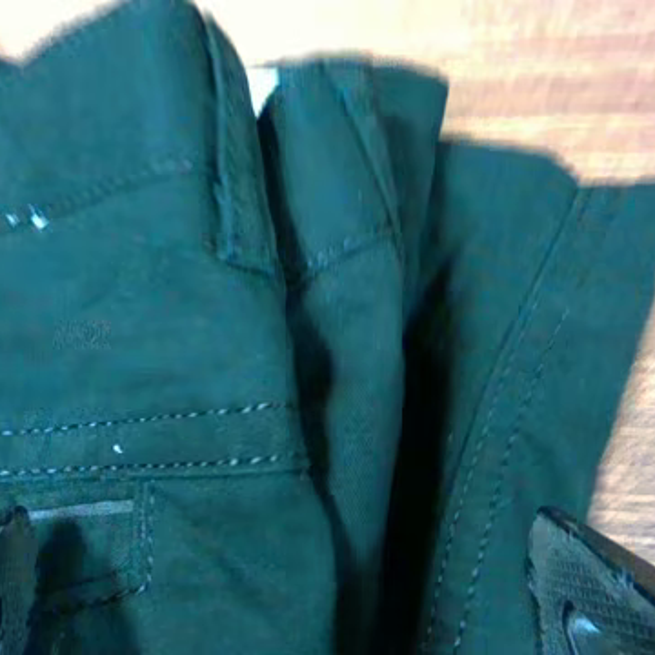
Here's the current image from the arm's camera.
In tool coordinates, the vertical delta from the gripper's pointing axis to the dark fabric at pixel <199, 326> is two centimetres up.
